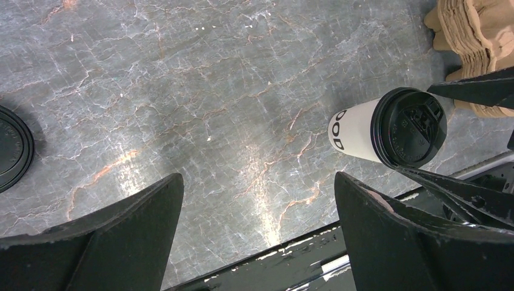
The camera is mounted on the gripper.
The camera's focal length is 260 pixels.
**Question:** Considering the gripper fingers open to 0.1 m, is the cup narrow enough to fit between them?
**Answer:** Yes

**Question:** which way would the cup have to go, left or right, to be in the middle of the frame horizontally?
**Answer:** Left

